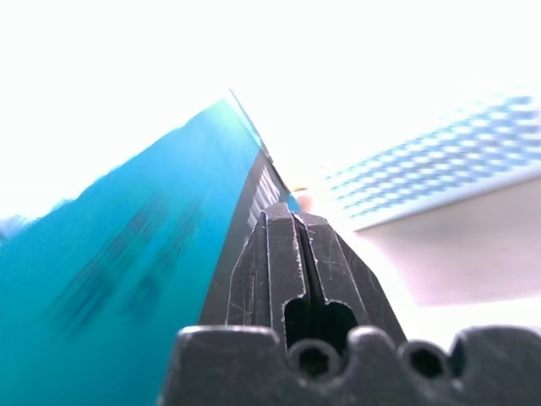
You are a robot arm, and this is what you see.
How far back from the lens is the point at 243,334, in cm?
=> 4.7 cm or so.
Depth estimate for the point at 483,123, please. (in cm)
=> Close to 28.5 cm.
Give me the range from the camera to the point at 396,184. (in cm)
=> About 34.2 cm.
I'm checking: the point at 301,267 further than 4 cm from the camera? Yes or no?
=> yes
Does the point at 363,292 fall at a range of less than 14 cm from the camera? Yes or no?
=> yes
